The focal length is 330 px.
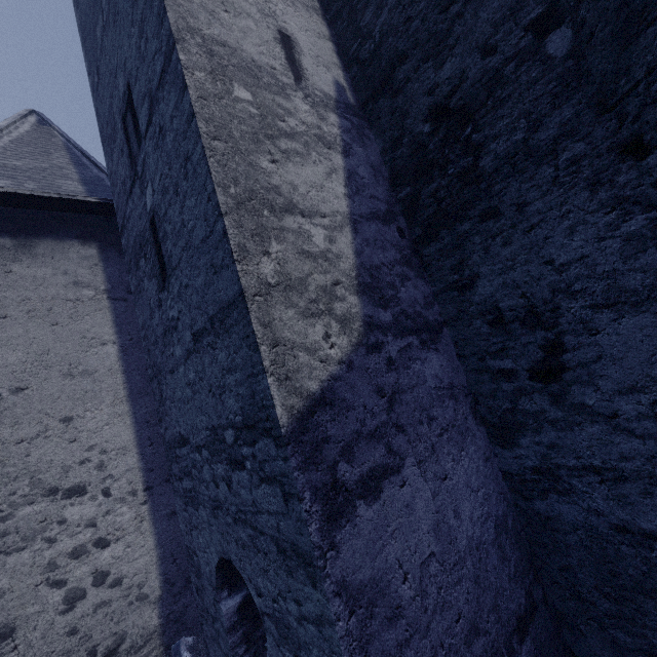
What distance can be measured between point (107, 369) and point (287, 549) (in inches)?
177

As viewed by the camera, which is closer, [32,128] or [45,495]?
[45,495]

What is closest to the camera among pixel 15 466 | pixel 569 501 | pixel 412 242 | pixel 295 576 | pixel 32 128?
pixel 295 576

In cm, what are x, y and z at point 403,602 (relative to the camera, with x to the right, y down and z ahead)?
(53, 193, 232)

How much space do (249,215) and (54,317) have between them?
4404mm

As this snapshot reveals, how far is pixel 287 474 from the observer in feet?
7.20

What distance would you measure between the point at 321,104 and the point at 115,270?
14.6 ft

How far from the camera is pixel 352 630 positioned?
2037 mm

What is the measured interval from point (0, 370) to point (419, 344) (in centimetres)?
560

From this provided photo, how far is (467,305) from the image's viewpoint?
11.9 feet

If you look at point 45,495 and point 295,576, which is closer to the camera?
point 295,576

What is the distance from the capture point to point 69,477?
462 centimetres

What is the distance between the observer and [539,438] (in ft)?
10.7

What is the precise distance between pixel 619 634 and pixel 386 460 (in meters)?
2.74

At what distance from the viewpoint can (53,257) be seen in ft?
17.4

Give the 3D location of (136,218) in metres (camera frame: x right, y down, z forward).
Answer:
(-2.58, -1.48, 4.40)

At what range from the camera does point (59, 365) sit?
4.93 metres

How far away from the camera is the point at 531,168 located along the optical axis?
3.03 m

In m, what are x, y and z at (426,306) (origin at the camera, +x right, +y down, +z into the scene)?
(1.12, -0.25, 3.75)

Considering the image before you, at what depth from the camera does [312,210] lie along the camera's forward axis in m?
3.11

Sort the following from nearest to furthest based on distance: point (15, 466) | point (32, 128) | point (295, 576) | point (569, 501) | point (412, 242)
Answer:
point (295, 576) → point (569, 501) → point (412, 242) → point (15, 466) → point (32, 128)

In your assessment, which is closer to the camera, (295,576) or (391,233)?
(295,576)

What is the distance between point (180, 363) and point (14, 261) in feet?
12.0
